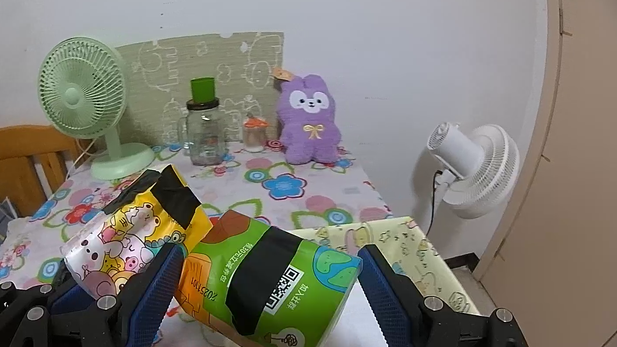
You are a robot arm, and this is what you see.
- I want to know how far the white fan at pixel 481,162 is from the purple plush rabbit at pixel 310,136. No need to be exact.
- approximately 48 centimetres
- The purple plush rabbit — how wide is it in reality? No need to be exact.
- approximately 12 centimetres
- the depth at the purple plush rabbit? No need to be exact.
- approximately 57 centimetres
